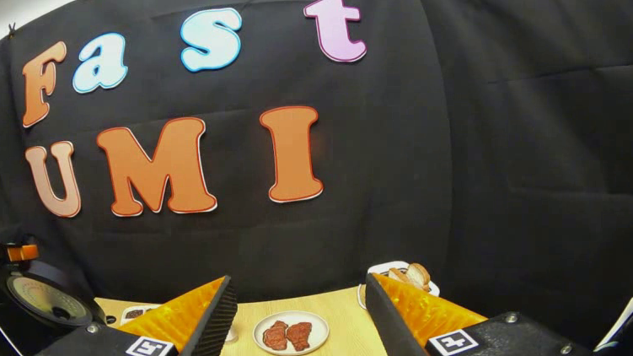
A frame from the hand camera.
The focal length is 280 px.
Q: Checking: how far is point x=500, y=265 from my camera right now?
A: Around 26.7 inches.
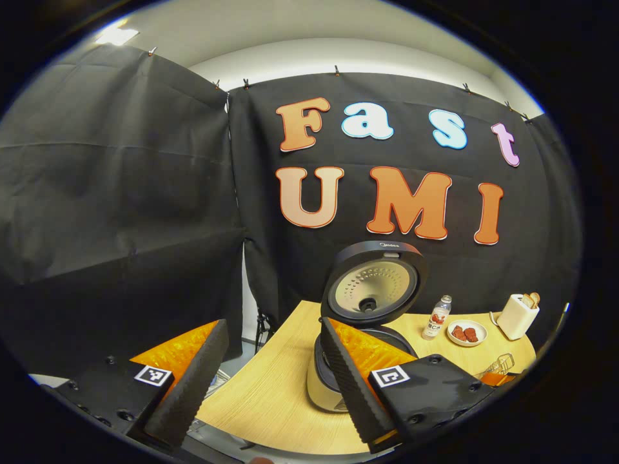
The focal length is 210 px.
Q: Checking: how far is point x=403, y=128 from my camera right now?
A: Around 27.6 inches.
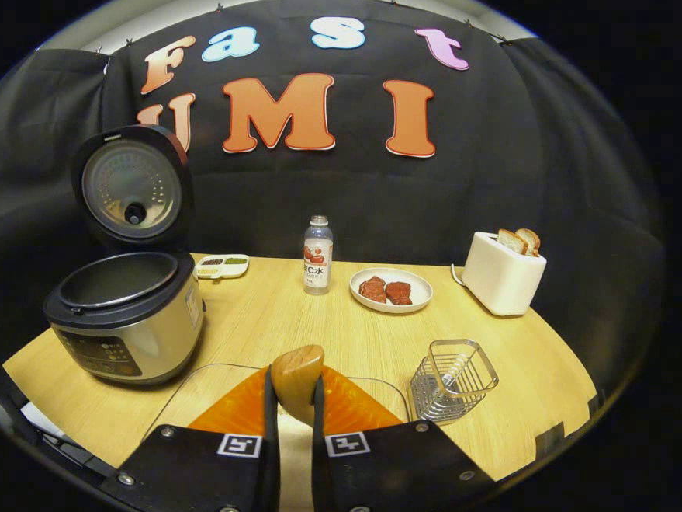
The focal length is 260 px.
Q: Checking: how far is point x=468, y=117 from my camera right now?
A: Around 24.8 inches.
